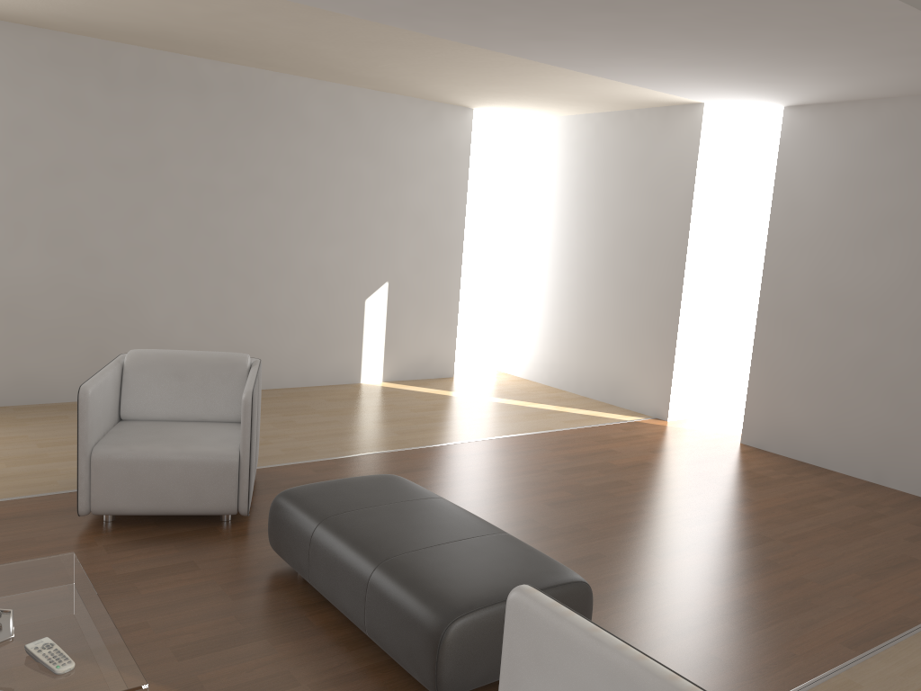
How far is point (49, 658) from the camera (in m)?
2.042
